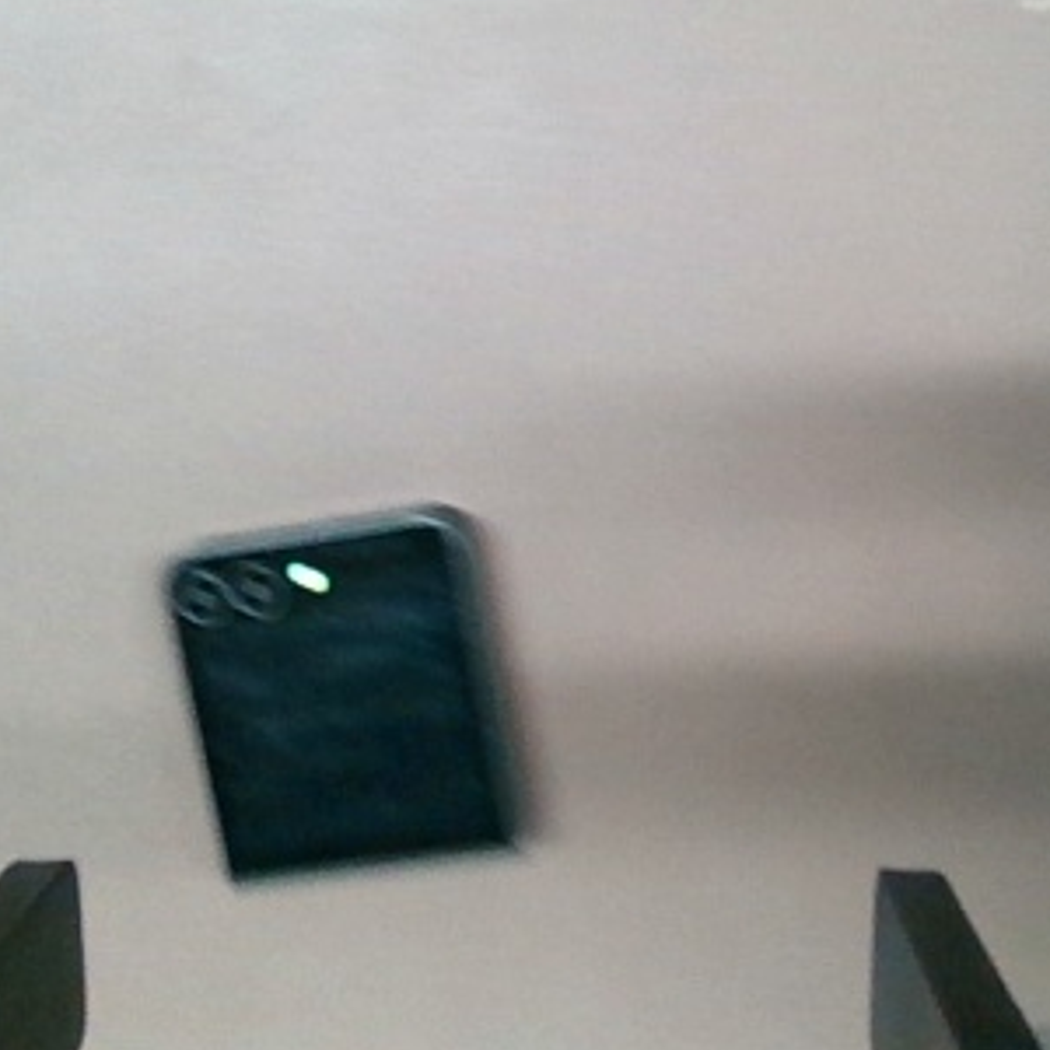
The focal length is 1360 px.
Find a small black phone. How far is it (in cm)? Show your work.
Pixel: (341, 666)
Edges: (316, 523), (369, 858)
Apparent size = sqrt((369 - 316)**2 + (858 - 523)**2) = 339 px
Real size ~ 8.4 cm
Depth = focal length * real size / apparent size = 1360 * 8.4 / 339 = 33.7 cm
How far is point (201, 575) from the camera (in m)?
0.323
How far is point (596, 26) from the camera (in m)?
0.298
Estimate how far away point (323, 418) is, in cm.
31.9
